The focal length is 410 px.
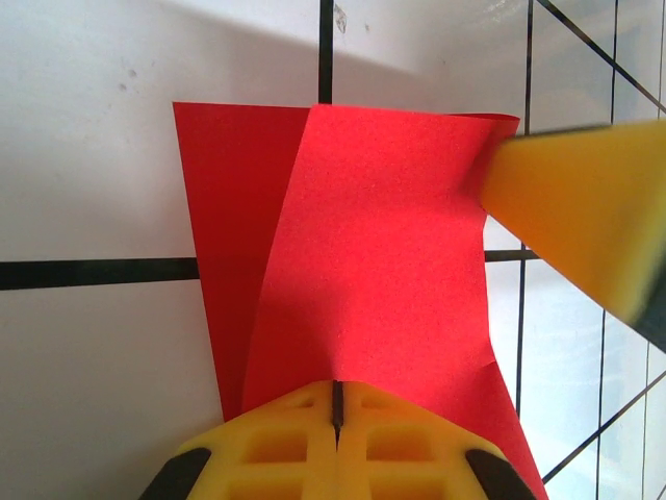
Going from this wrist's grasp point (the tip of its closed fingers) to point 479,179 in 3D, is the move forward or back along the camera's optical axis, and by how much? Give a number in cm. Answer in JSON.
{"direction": "forward", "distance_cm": 2.1}

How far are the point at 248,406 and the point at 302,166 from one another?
0.166 feet

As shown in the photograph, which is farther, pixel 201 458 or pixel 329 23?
pixel 329 23

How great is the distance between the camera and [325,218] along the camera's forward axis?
9.0 cm

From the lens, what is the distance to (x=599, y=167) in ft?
0.237

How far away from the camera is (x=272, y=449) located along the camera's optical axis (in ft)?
0.240

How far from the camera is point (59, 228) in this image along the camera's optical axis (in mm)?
61

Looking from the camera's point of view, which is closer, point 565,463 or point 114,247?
point 114,247

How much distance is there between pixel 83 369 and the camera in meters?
0.064

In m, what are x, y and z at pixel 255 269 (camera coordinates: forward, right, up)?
(0.082, -0.015, -0.003)

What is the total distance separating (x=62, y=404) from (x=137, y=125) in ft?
0.149

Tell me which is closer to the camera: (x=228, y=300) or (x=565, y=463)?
(x=228, y=300)

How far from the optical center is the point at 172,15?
0.070 metres

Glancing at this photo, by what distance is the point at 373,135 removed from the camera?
0.093 metres

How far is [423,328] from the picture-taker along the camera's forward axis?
11.1 centimetres

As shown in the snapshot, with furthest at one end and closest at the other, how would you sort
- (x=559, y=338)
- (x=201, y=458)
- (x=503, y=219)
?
(x=559, y=338) > (x=503, y=219) > (x=201, y=458)

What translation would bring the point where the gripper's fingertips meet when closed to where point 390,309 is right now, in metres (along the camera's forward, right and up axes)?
(0.010, 0.014, 0.020)

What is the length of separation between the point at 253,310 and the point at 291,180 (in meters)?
0.028

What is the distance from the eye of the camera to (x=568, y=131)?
0.079 meters

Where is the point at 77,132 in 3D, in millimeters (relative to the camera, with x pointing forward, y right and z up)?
(62, -38, 18)

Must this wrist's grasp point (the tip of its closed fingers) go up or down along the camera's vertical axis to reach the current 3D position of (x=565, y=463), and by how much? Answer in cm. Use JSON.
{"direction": "down", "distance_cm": 6.7}

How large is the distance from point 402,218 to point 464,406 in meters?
0.065

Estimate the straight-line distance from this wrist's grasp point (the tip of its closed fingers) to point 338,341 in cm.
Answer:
1.4

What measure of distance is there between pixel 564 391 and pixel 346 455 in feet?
0.564

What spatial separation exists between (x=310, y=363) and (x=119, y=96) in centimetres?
6.3

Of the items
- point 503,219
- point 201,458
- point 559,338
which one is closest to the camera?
point 201,458

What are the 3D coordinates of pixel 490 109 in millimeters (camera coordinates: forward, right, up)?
(138, 54, 48)
